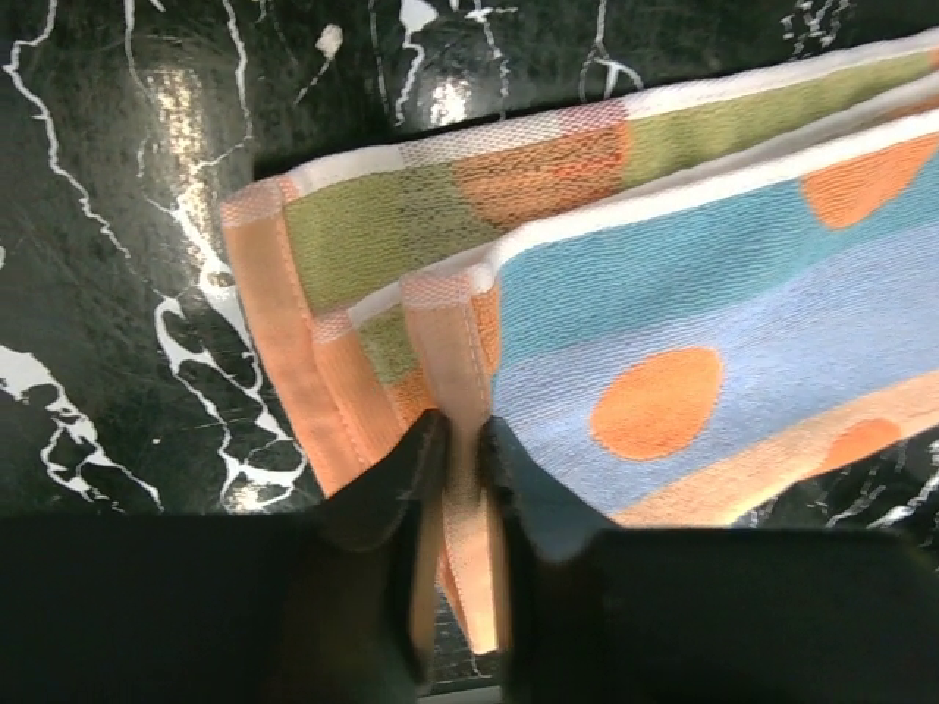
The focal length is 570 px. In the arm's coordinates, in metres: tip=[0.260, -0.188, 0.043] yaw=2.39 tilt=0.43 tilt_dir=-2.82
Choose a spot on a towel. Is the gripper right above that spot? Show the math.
Towel: pixel (680, 279)
Going straight down, the gripper lands at: (464, 431)
Gap right in the picture ≈ 0.063 m
Gap up in the picture ≈ 0.033 m
Picture right, in the arm's axes = (cos(yaw), sin(yaw)) = (cos(2.39), sin(2.39)) = (-0.731, 0.683)
Picture up, in the arm's axes = (-sin(yaw), cos(yaw)) = (-0.683, -0.731)
Move = gap right · picture right + gap up · picture up = 0.063 · (-0.731, 0.683) + 0.033 · (-0.683, -0.731) = (-0.069, 0.019) m
New position = tip + move = (0.260, -0.188) + (-0.069, 0.019) = (0.191, -0.169) m
Length of the move = √((-0.069)² + 0.019²) = 0.072 m
Lined up (within 0.02 m)? 0.072 ≥ 0.02, so no
